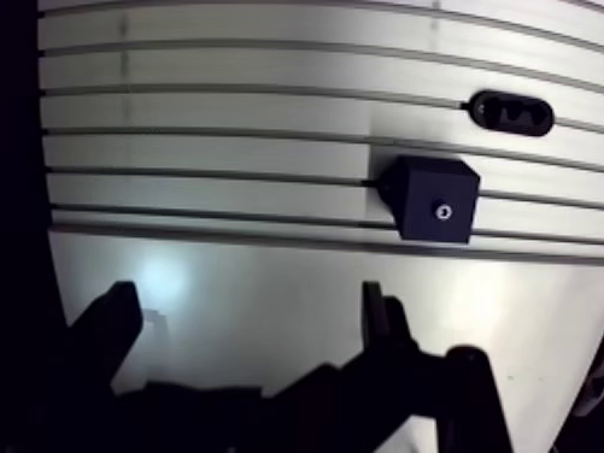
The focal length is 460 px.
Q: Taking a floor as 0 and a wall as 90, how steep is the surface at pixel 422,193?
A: Approximately 2 degrees.
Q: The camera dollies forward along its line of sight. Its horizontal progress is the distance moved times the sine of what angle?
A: Approximately 20 degrees.
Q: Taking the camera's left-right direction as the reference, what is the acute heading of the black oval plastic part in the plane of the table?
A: Approximately 3 degrees.
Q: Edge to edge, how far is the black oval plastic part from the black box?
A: Approximately 4.5 cm.
